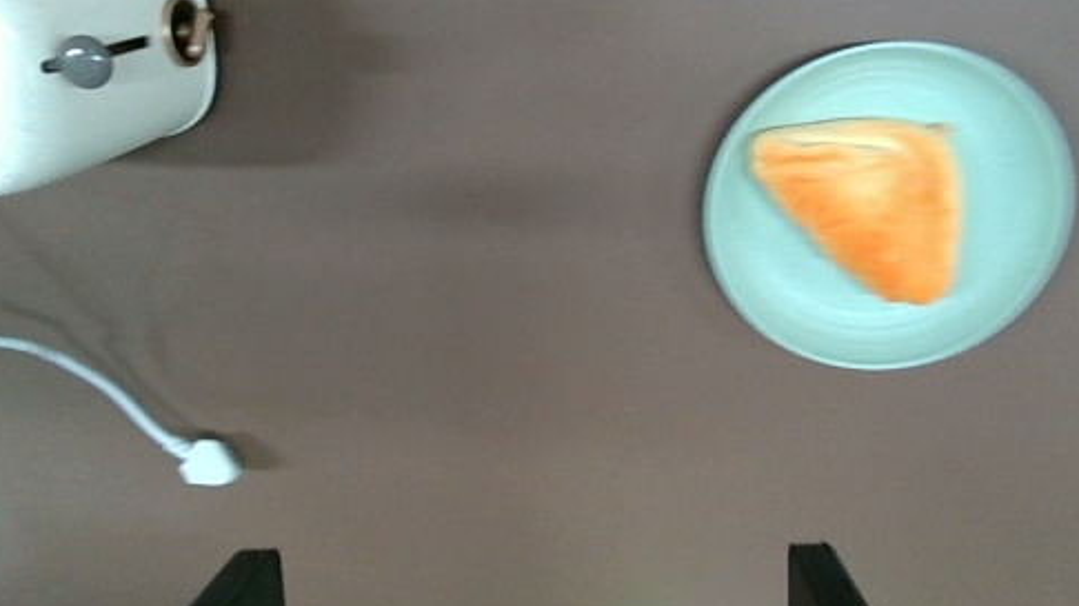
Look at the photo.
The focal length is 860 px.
If one were laid flat on top of the other, which could end up completely hidden from above, the triangular pastry or the pale green plate near <778, 278>?
The triangular pastry.

Would a photo of the triangular pastry taken from the same distance as one of the pale green plate near <778, 278> show it larger?
No.

Which vertical line of a 3x3 composition grid lies farther from the triangular pastry: left or right?
Left.

Suppose the lens faces south horizontally: is the triangular pastry more to the west or east of the image centre?
West.

To hold on to the pale green plate near <778, 278> for as long as possible while panning, which way should the camera go, right or left?
Right.

